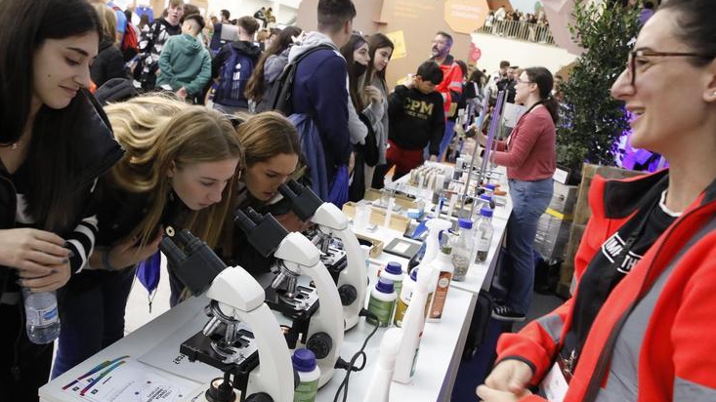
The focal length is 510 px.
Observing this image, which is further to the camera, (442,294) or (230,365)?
(442,294)

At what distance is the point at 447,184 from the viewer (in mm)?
3519

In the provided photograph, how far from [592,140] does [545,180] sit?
3.95 ft

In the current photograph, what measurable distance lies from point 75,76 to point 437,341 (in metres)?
1.20

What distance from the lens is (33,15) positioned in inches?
41.5

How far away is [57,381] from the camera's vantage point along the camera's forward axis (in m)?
1.12

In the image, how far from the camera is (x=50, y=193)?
1202mm

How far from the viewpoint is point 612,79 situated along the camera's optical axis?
4.11m

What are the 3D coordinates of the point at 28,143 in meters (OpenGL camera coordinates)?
(-0.78, 0.14, -1.19)

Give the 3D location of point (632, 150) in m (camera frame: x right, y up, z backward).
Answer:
(2.27, 0.42, -4.32)

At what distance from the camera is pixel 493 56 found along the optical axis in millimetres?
15444

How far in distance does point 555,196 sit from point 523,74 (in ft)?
4.46

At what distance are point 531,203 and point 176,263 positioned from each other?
2870mm

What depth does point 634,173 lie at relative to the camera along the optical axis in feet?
11.3

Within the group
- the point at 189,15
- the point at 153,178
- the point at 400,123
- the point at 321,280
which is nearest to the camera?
the point at 321,280

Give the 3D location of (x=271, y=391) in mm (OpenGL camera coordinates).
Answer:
(-172, -377, -1017)

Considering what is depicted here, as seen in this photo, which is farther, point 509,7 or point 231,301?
point 509,7

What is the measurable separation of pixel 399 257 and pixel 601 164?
2.93 m

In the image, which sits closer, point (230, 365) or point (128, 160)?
point (230, 365)

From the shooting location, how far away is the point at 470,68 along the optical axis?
838 cm

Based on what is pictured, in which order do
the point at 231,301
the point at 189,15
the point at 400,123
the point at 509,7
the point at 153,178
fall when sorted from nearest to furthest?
the point at 231,301 < the point at 153,178 < the point at 400,123 < the point at 189,15 < the point at 509,7

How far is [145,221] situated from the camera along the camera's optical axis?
1.47 meters

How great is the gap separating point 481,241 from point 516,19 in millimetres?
15207
